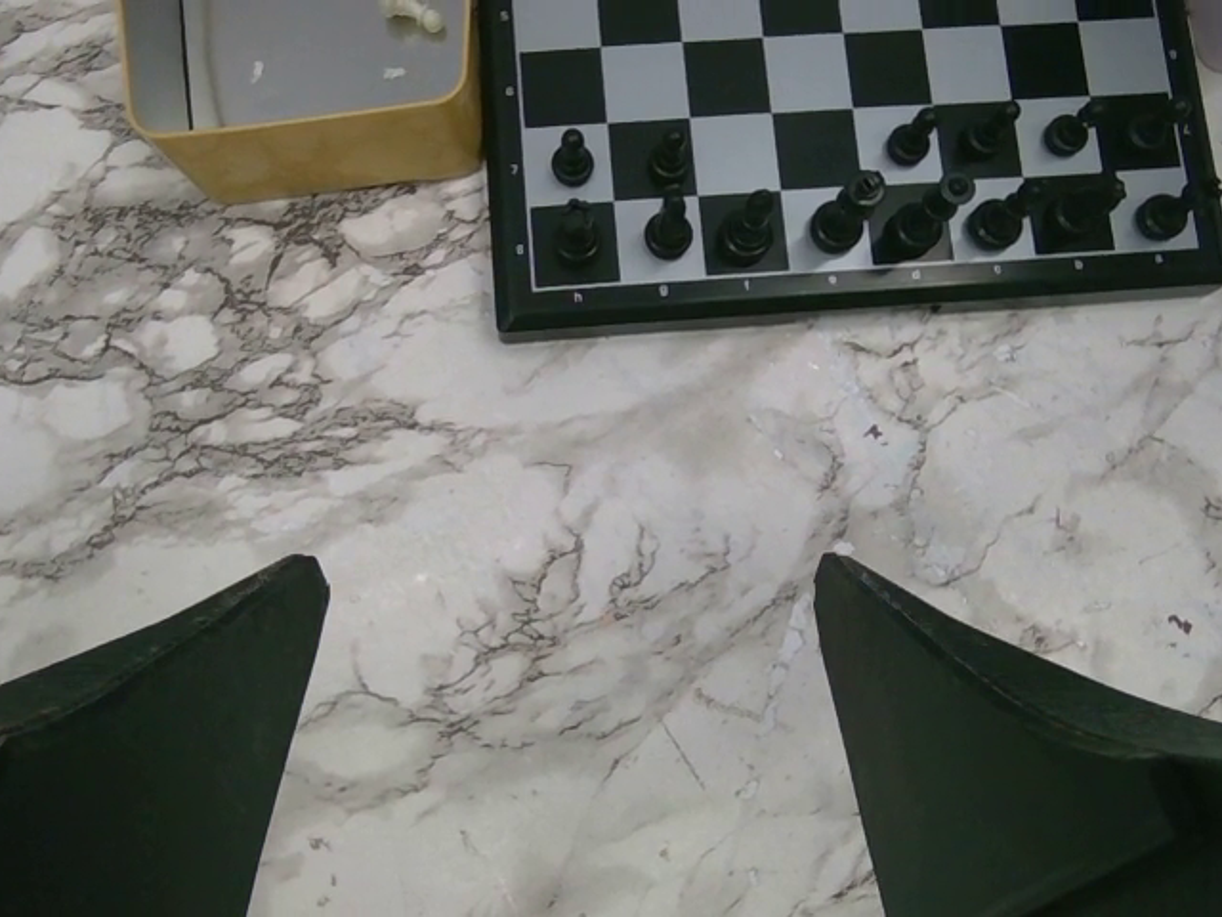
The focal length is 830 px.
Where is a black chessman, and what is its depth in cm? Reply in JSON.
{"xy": [911, 234], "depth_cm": 30.3}
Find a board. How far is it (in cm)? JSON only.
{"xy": [787, 81], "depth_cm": 31.7}
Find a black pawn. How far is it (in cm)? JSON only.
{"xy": [911, 134], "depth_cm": 30.2}
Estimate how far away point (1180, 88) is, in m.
0.322
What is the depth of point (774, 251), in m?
0.309
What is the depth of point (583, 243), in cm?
29.9
